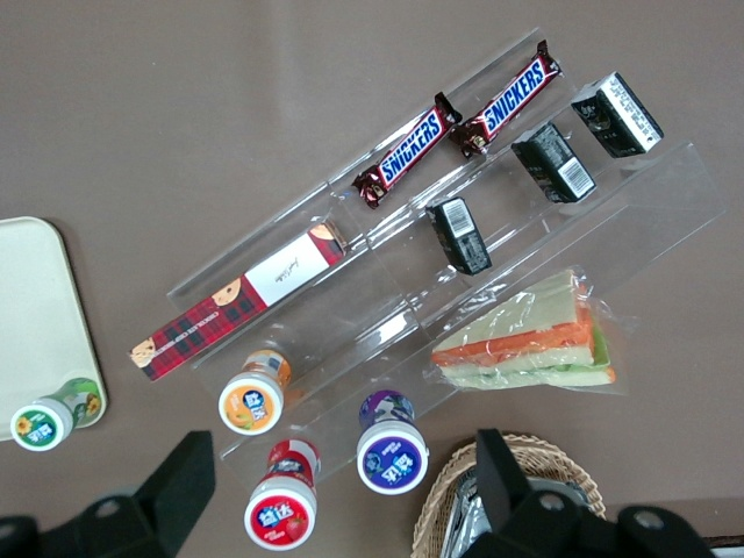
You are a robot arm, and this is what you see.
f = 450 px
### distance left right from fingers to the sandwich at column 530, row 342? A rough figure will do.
Right by 13 cm

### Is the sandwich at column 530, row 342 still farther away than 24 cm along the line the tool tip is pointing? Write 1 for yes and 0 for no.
0

